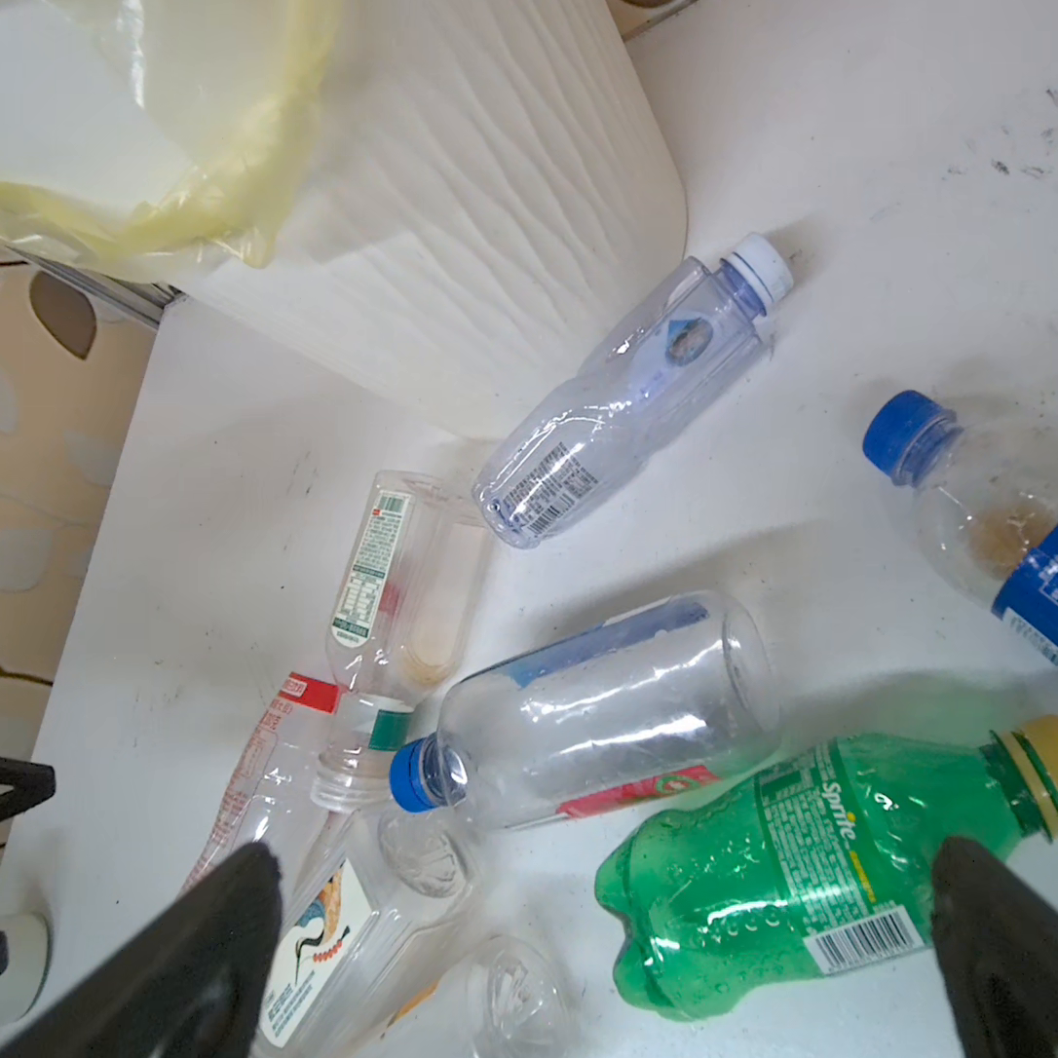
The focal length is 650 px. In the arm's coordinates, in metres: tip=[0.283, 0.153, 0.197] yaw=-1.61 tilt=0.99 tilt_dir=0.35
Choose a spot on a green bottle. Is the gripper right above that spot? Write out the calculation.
Green bottle: at (775, 885)
Going straight down, the gripper lands at: (820, 855)
Gap right in the image ≈ -0.015 m
Gap up in the image ≈ -0.008 m
Image right, in the arm's axes = (cos(yaw), sin(yaw)) = (cos(-1.61), sin(-1.61)) = (-0.039, -0.999)
Image up, in the arm's axes = (-sin(yaw), cos(yaw)) = (0.999, -0.039)
Move = gap right × image right + gap up × image up = -0.015 × (-0.039, -0.999) + (-0.008) × (0.999, -0.039) = (-0.007, 0.015) m
Target = tip + move = (0.283, 0.153) + (-0.007, 0.015) = (0.276, 0.168) m
Distance to move = √((-0.007)² + 0.015²) = 0.017 m
Lined up (within 0.02 m)? 0.017 < 0.02, so yes
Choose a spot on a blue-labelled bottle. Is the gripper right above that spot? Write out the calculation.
Blue-labelled bottle: at (685, 345)
Going straight down, the gripper lands at: (820, 855)
Gap right in the image ≈ -0.037 m
Gap up in the image ≈ 0.197 m
Image right, in the arm's axes = (cos(yaw), sin(yaw)) = (cos(-1.61), sin(-1.61)) = (-0.039, -0.999)
Image up, in the arm's axes = (-sin(yaw), cos(yaw)) = (0.999, -0.039)
Move = gap right × image right + gap up × image up = -0.037 × (-0.039, -0.999) + 0.197 × (0.999, -0.039) = (0.198, 0.029) m
Target = tip + move = (0.283, 0.153) + (0.198, 0.029) = (0.481, 0.182) m
Distance to move = √(0.198² + 0.029²) = 0.200 m
Lined up (within 0.02 m)? 0.200 ≥ 0.02, so no
